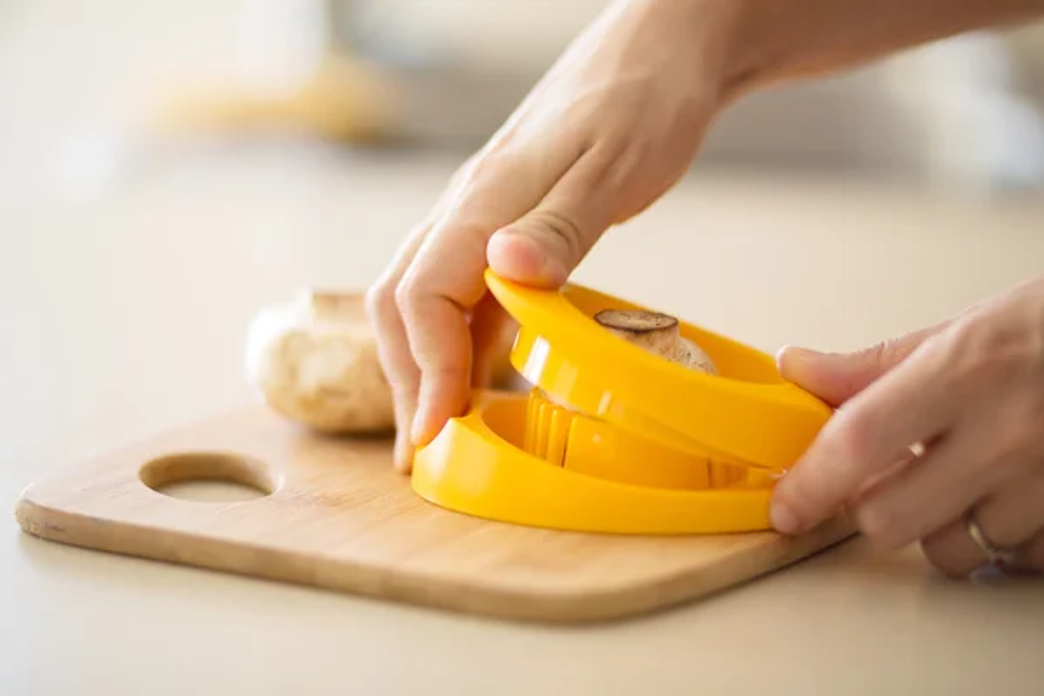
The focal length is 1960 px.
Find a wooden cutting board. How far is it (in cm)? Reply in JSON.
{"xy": [373, 526], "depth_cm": 62.6}
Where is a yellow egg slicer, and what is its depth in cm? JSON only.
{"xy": [618, 428], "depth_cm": 63.7}
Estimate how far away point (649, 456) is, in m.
0.637
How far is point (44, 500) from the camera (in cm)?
63.9
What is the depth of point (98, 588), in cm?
59.6
